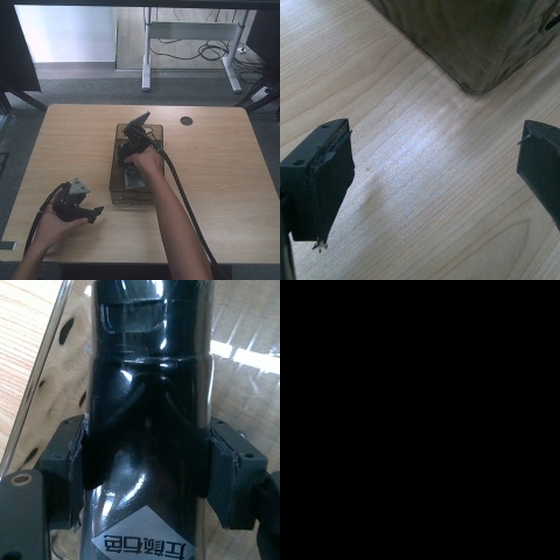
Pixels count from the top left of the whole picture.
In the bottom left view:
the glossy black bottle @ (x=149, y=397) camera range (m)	0.073
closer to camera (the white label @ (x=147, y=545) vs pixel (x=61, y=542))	white label @ (x=147, y=545)
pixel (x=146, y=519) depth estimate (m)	0.076
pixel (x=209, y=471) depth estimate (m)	0.086
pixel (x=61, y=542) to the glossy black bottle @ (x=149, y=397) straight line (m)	0.146
